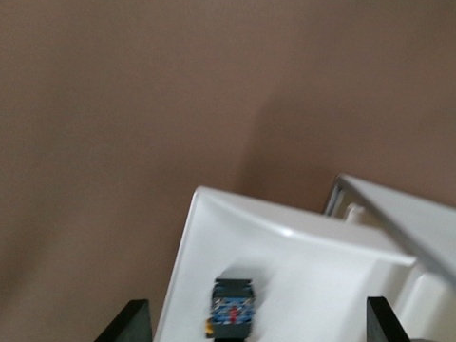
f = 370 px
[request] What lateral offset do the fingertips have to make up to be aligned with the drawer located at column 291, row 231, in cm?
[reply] That's 1.7 cm right.
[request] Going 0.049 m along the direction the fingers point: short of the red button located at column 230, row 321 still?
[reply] yes
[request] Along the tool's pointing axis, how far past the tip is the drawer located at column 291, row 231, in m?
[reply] 0.091 m in the pointing direction.
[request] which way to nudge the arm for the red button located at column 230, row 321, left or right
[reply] It's left for the red button located at column 230, row 321.
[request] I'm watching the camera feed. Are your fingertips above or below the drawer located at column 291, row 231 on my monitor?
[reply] The fingertips appear below the drawer located at column 291, row 231 in the picture.
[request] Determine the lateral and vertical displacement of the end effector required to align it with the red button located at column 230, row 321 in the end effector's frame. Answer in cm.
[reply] Shift 3.0 cm left and 7.4 cm down.
